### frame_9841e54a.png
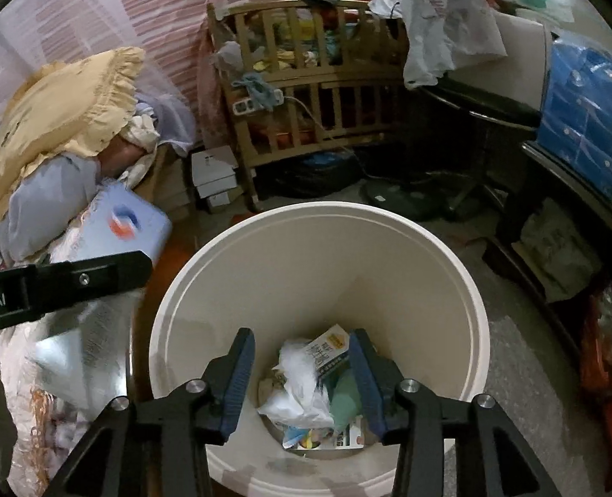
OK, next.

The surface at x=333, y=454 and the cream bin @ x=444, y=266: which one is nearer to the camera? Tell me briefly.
I'd say the cream bin @ x=444, y=266.
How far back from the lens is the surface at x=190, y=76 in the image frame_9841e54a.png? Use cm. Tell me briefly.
Around 112.8 centimetres.
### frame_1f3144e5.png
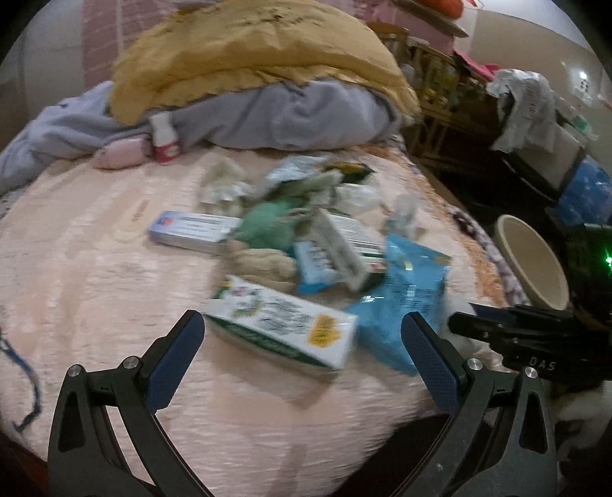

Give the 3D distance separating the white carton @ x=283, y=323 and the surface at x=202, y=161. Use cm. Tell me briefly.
Close to 34.5 centimetres.
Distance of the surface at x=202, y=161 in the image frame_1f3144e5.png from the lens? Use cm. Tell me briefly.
Somewhere near 38.1 centimetres.
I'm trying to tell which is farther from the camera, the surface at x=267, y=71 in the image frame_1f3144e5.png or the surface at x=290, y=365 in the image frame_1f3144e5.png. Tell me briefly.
Farther: the surface at x=267, y=71 in the image frame_1f3144e5.png
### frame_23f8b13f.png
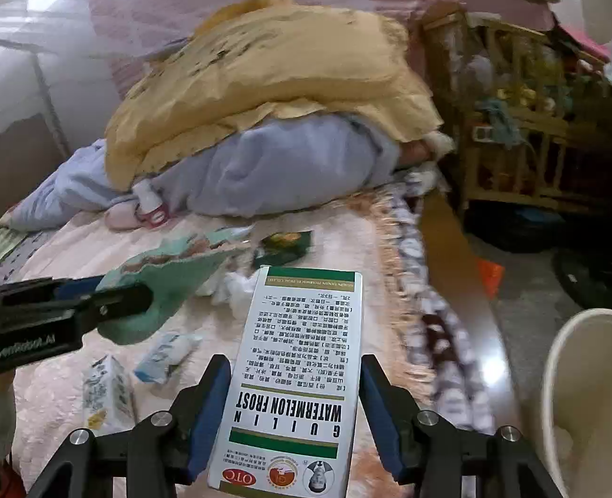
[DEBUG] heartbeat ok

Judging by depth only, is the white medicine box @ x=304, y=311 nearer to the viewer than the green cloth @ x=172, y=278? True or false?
true
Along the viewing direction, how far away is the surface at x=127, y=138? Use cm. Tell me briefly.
It's roughly 48.9 centimetres from the lens.
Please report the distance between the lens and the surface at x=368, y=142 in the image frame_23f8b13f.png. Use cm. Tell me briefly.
37.7 centimetres.
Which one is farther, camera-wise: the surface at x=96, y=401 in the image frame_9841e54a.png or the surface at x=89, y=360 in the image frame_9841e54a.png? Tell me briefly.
The farther one is the surface at x=89, y=360 in the image frame_9841e54a.png.
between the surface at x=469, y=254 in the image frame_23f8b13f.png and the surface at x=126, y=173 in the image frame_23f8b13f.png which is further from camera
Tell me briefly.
The more distant is the surface at x=126, y=173 in the image frame_23f8b13f.png.
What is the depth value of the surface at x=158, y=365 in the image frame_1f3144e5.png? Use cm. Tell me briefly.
It's about 6.4 centimetres away.
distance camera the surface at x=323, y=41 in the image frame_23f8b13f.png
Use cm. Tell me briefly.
Depth: 37.7 centimetres.
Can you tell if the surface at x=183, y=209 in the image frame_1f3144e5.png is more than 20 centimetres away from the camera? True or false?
true
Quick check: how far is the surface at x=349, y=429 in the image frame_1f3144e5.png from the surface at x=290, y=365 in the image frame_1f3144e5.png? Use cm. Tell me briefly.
approx 7.1 centimetres
